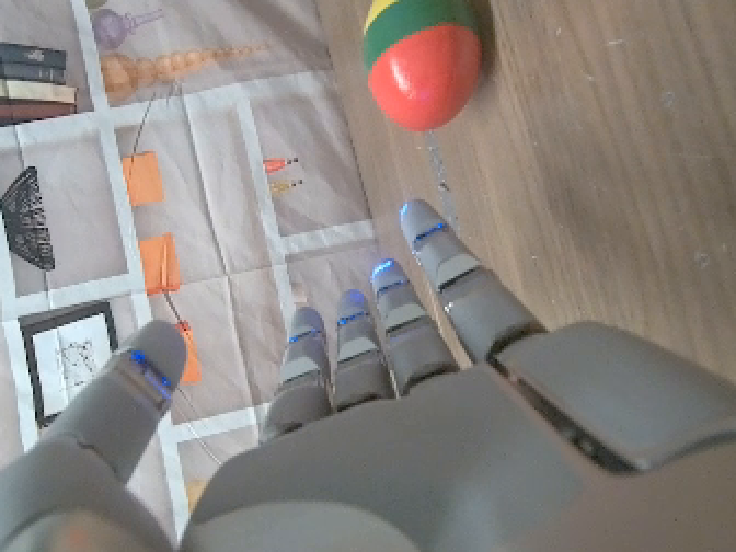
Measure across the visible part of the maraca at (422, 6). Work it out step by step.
Actual span ≈ 4.4 cm
Edge pixels: (371, 6), (469, 6)
Span in pixels = 469 − 371 = 98 px
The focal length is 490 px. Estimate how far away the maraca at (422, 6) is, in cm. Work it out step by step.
Distance from the camera = focal length × actual span ÷ span in pixels = 490 × 4.4 ÷ 98 = 22.0 cm
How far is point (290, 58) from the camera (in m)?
0.589
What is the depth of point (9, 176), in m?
0.549
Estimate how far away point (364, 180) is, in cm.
57.9
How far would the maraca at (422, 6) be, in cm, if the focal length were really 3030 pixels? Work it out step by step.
Distance from the camera = focal length × actual span ÷ span in pixels = 3030 × 4.4 ÷ 98 = 136.0 cm
